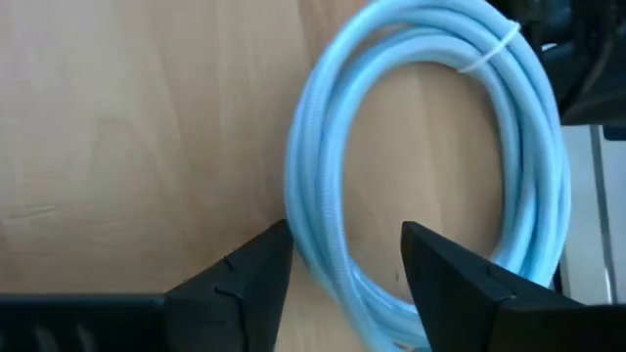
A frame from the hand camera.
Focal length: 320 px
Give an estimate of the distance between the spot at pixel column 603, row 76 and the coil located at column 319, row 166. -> 13.1 centimeters.
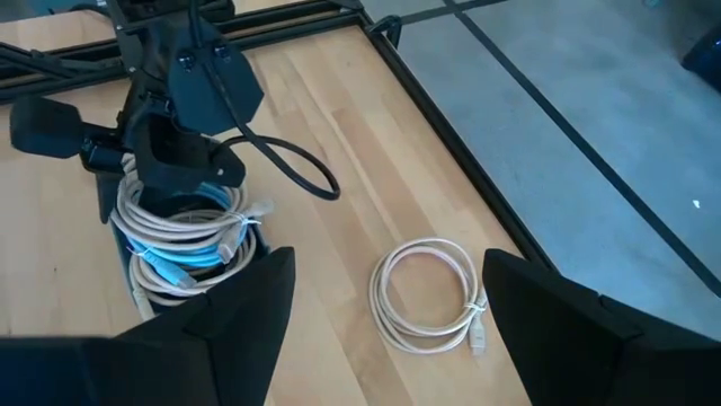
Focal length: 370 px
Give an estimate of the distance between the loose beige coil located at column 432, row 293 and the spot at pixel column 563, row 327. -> 43.1 centimeters.
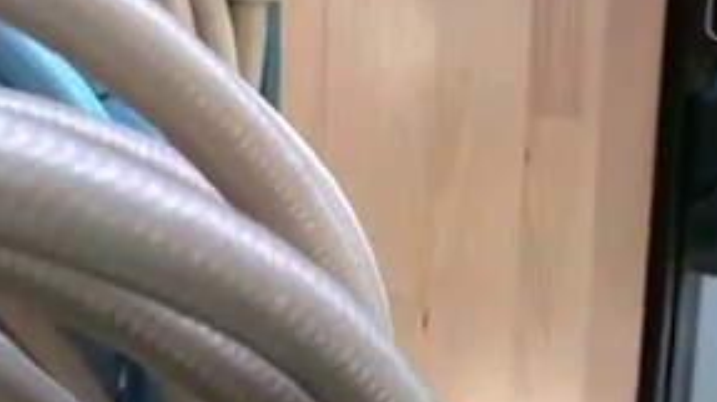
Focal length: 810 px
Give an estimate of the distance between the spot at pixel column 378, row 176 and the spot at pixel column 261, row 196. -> 19.0 centimeters.
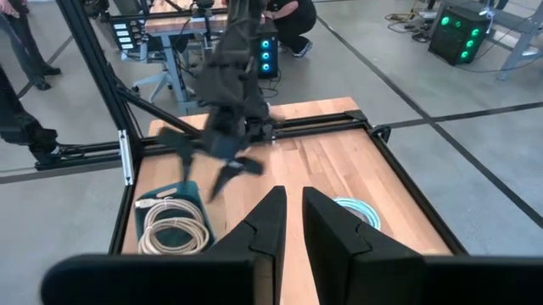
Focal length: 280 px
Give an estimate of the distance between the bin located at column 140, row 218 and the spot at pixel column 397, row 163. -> 68.4 centimeters.
